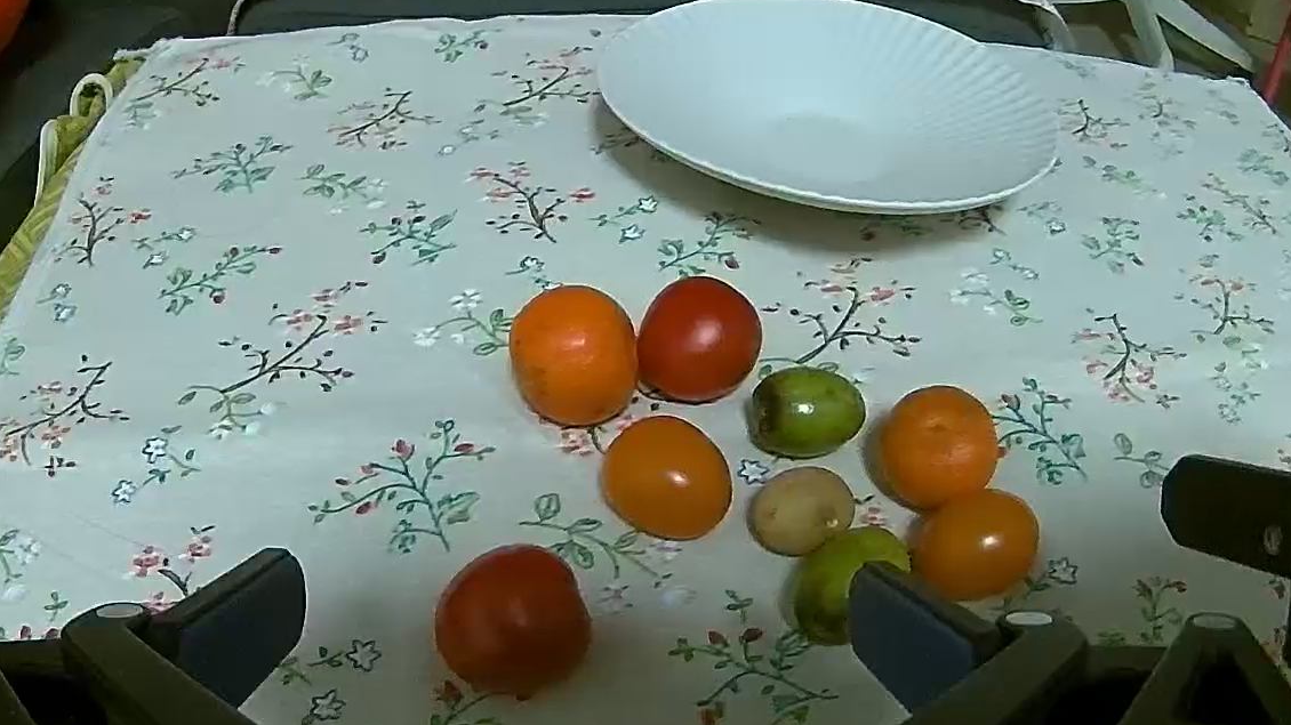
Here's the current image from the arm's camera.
Prompt: With the gripper opened to 7 cm, will the red tomato at pixel (700,330) fit between the fingers?
Response: Yes.

Prompt: I need to know which is nearer the camera, the red tomato at pixel (700,330) or the white plate at pixel (833,103).
Response: The red tomato.

